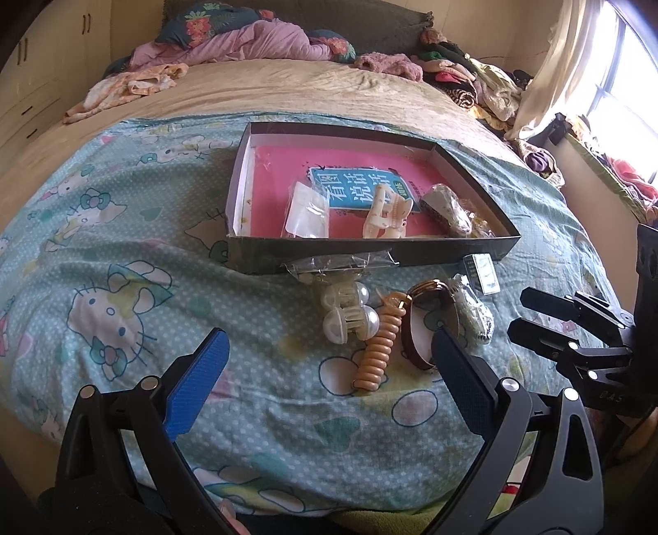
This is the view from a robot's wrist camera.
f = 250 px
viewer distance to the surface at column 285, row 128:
31 cm
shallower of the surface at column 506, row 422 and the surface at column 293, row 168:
The surface at column 506, row 422
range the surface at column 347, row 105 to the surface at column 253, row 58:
98 cm
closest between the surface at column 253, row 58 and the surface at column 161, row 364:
The surface at column 161, row 364
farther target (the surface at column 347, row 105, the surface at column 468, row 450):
The surface at column 347, row 105
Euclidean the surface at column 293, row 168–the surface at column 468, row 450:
34 cm
